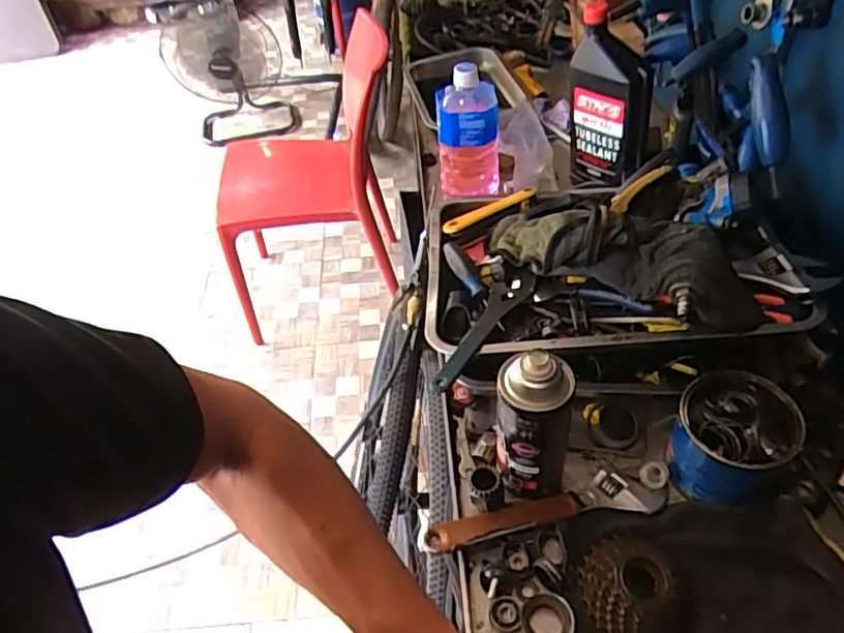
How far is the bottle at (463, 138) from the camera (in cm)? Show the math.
Edges: (464, 61), (471, 196)
True size ≈ 18.5 cm
Size in pixels = √((471 − 464)² + (196 − 61)²) = 135 px
Focal length ≈ 640 px
Depth = focal length × true size ÷ size in pixels = 640 × 18.5 ÷ 135 = 87.7 cm
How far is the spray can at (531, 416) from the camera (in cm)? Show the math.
Edges: (535, 350), (532, 499)
True size ≈ 13.3 cm
Size in pixels = √((535 − 532)² + (499 − 350)²) = 149 px
Depth = focal length × true size ÷ size in pixels = 640 × 13.3 ÷ 149 = 57.1 cm
